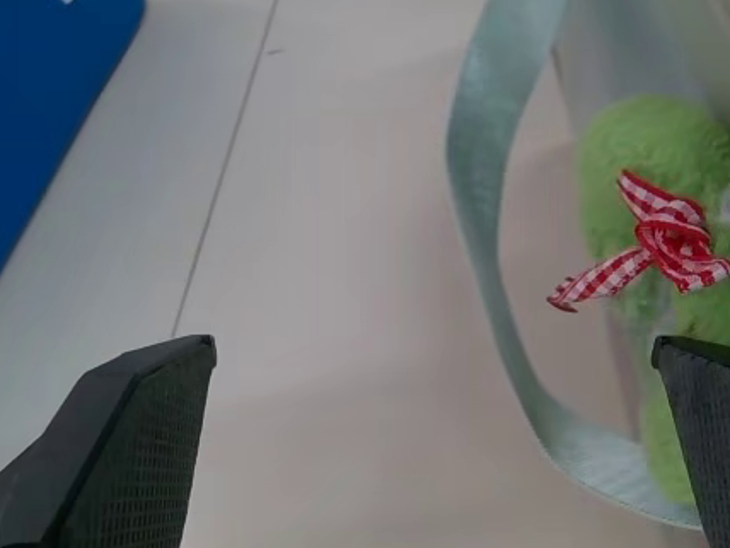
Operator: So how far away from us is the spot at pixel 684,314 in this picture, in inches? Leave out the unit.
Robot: 4.0
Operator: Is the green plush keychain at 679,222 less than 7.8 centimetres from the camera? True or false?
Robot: False.
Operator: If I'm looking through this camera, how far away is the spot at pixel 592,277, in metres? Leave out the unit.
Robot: 0.115
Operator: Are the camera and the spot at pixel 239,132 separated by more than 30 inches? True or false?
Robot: False.
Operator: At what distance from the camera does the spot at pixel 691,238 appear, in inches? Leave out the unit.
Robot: 4.0
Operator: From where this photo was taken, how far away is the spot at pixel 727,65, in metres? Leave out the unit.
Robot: 0.107
